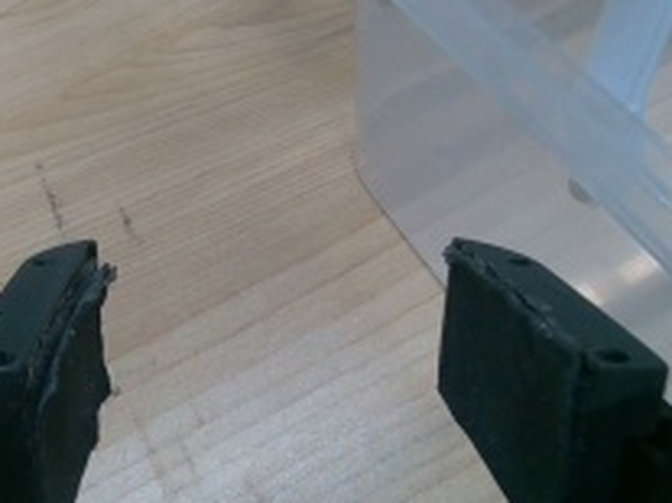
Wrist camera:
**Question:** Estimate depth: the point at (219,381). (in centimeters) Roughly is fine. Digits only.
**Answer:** 20

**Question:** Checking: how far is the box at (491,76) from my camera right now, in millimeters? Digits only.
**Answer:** 133

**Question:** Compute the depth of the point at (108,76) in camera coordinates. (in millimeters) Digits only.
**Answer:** 254

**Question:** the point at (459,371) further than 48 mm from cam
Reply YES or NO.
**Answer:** YES

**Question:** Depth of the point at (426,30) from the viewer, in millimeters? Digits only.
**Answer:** 143

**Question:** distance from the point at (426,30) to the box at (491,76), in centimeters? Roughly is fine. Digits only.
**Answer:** 2

